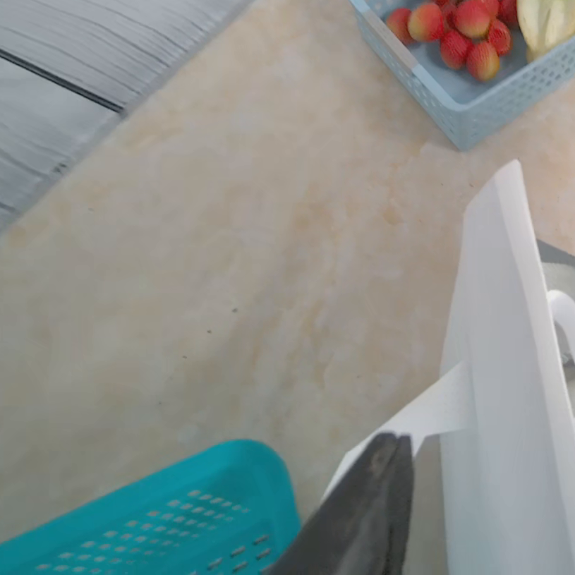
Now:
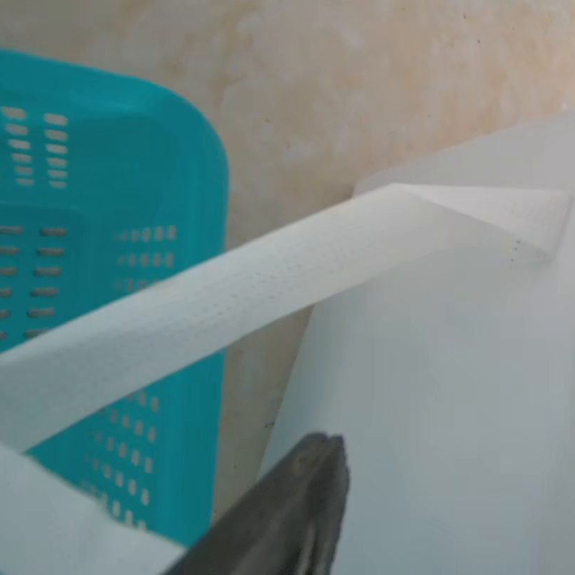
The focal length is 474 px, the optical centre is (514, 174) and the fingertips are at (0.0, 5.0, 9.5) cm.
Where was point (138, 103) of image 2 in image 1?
[218, 463]
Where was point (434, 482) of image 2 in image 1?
out of view
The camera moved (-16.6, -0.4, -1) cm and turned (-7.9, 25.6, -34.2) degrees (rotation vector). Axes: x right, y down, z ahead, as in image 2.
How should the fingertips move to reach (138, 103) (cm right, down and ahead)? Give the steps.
Same point in image 1: (218, 463)
Lens distortion: small
With the camera's turn undone = (218, 463) rotated by (7.9, -25.6, 34.2) degrees = (-387, 119)
Parallax in x = -387 - 138 = -525 px
Pixels from centre = -387 - 514 = -901 px
Depth = (focal length · move right - pixels from centre · move ahead) / parallax = (474 · (-16.6) - (-901) · (-1)) / (-525) = (-7868.4 - 901) / (-525) = -8769.4 / (-525) = 16.7 cm
Right of the camera = (x - centre x) · depth / focal length = (138 - 514) · 16.7 / 474 = -13.2 cm
Down from the camera = (y - centre y) · depth / focal length = (103 - 174) · 16.7 / 474 = -2.5 cm
Offset = (right, down, depth) - fingertips = (-13.2, -2.5, 16.7) - (0.0, 5.0, 9.5) = (-13.2, -7.5, 7.2) cm
If I closed now, would that point be between the fingertips? no
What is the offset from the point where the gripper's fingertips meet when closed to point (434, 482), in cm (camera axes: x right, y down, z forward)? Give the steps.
Same point in image 1: out of view, so can't triangulate
Depth ≈ 15.4 cm
Right of the camera ≈ -2.6 cm
Down from the camera ≈ 9.3 cm
Offset = (right, down, depth) - fingertips = (-2.6, 9.3, 15.4) - (0.0, 5.0, 9.5) = (-2.6, 4.3, 5.9) cm
If I closed now, would that point be between the fingertips? no
